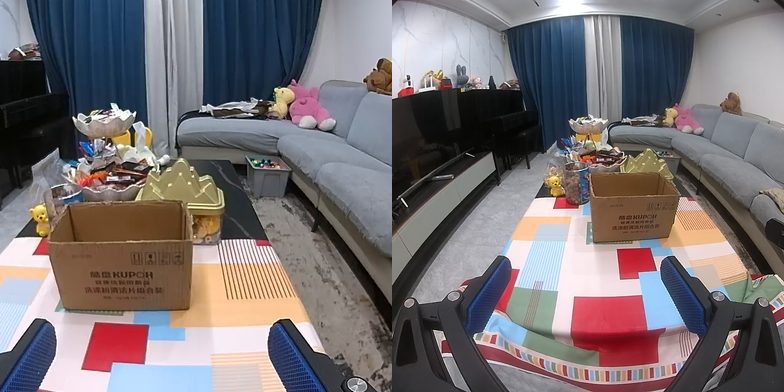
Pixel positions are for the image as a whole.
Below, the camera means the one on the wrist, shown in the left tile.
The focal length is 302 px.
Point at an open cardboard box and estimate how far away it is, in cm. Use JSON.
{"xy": [123, 261], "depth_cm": 47.0}
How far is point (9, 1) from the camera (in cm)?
207.1
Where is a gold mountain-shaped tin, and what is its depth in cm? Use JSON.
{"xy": [182, 188], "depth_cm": 67.7}
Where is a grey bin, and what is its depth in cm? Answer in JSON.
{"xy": [268, 175], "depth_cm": 188.2}
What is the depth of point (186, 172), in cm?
67.7
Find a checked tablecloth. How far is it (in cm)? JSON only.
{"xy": [158, 387], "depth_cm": 39.4}
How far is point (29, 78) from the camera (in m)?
2.393
